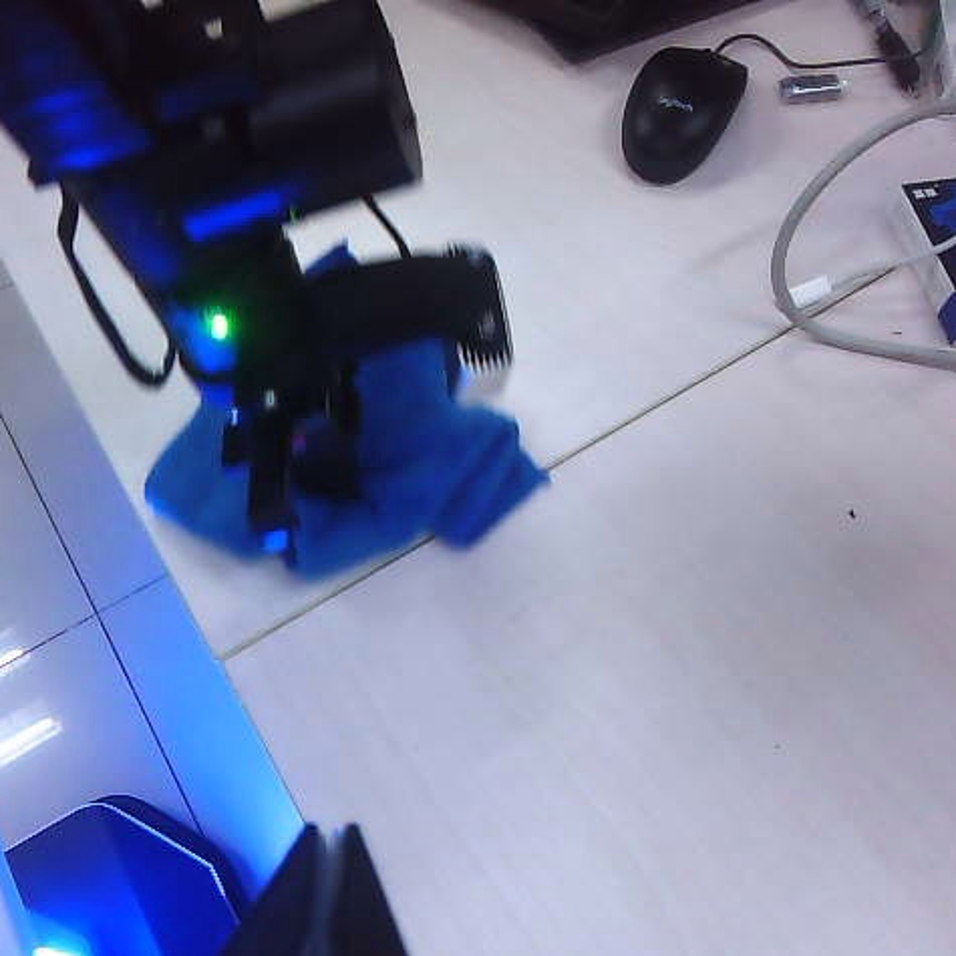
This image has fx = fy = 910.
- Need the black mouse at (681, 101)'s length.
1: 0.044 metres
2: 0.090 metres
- 2
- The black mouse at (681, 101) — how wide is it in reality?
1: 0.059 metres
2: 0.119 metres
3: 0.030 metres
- 1
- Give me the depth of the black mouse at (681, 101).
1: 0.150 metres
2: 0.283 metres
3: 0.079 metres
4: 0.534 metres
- 4
